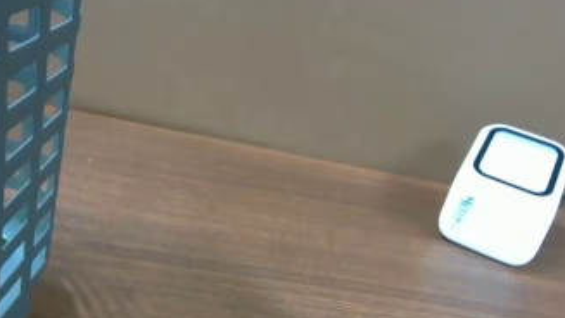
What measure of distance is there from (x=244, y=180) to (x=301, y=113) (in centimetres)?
11.6

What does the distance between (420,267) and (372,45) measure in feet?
0.777

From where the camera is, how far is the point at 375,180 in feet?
1.999

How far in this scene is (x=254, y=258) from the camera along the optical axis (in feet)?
1.435

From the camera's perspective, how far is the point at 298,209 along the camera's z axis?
1.709 ft

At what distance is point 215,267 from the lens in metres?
0.416

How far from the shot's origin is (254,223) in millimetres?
484

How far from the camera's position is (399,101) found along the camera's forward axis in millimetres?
609

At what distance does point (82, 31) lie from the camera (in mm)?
600

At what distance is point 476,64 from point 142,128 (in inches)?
14.04

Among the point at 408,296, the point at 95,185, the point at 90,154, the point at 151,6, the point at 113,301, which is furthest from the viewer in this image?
the point at 151,6

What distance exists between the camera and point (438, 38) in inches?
22.77

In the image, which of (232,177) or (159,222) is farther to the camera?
(232,177)

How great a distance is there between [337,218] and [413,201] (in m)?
0.107

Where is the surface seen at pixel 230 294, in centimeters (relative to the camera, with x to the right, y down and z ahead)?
(-3.7, 9.7, 39.1)

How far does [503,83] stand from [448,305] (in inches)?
10.63

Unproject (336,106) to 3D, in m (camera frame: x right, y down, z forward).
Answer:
(0.057, -0.055, 0.617)

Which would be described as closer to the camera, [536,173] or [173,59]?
[536,173]

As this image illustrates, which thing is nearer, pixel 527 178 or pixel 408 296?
pixel 408 296

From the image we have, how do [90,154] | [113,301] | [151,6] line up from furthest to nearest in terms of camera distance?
1. [151,6]
2. [90,154]
3. [113,301]

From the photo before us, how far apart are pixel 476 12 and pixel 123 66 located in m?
0.366

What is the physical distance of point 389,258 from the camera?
1.560ft

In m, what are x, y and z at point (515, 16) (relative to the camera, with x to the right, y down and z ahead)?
(0.227, -0.137, 0.563)
